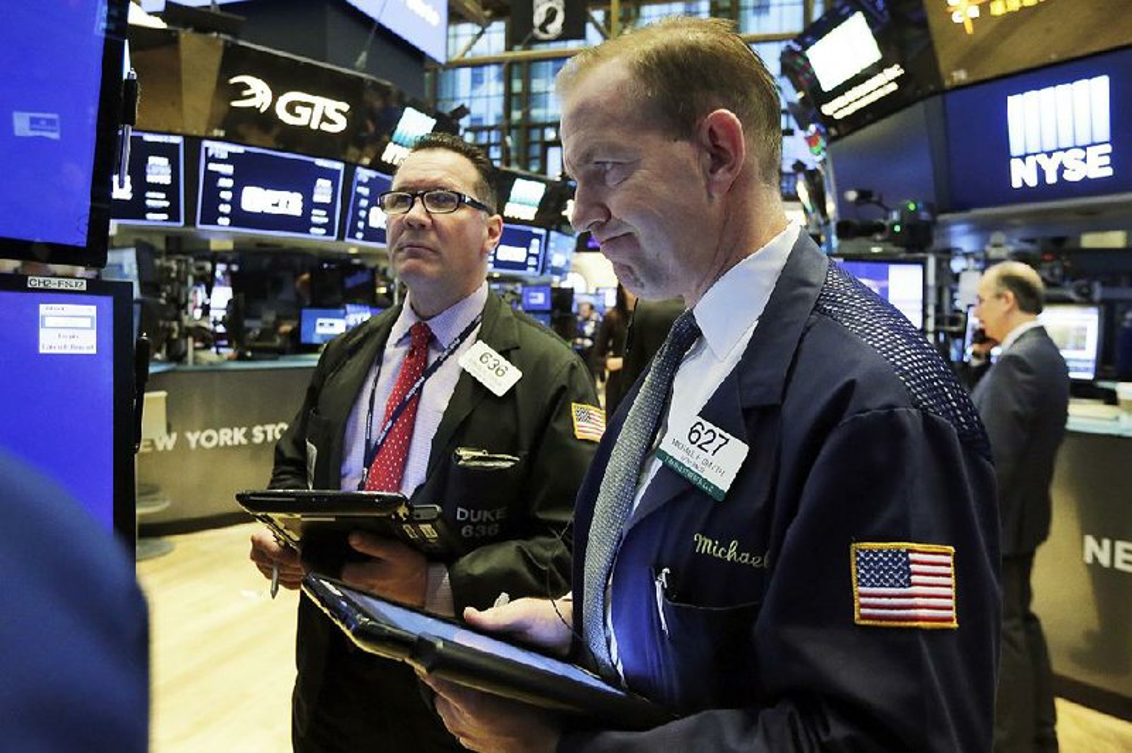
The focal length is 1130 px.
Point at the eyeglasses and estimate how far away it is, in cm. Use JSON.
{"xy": [429, 200], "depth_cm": 156.0}
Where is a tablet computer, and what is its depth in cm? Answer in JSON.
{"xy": [478, 658], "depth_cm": 85.5}
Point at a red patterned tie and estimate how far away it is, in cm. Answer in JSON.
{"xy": [406, 419], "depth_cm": 147.7}
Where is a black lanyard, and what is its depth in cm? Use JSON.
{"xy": [403, 399], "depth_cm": 149.5}
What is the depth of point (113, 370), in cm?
118.4
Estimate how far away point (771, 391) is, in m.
0.919
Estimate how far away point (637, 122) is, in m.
0.998
